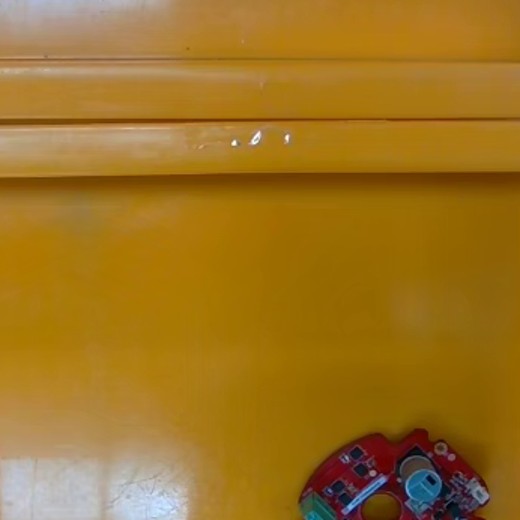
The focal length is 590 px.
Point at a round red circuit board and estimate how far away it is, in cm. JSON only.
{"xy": [373, 496], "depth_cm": 28.4}
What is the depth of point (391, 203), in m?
0.24
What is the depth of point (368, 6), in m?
0.22
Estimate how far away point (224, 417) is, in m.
0.27
